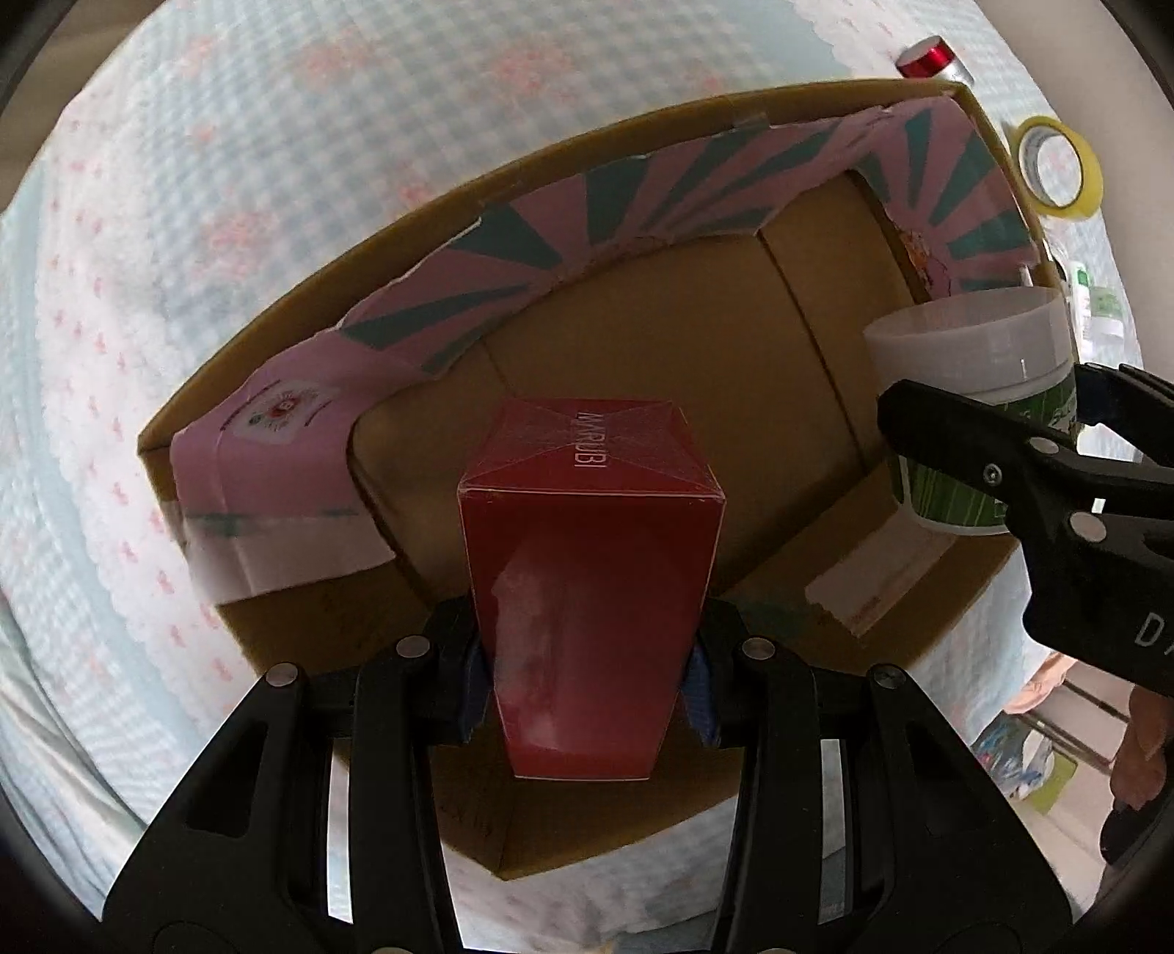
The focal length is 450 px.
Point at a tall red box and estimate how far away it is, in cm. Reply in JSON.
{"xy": [593, 508], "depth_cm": 6.5}
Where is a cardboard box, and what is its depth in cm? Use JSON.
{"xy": [743, 332], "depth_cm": 18.5}
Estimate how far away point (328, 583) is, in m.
0.12
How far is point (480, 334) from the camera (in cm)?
15.9
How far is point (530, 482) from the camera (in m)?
0.07
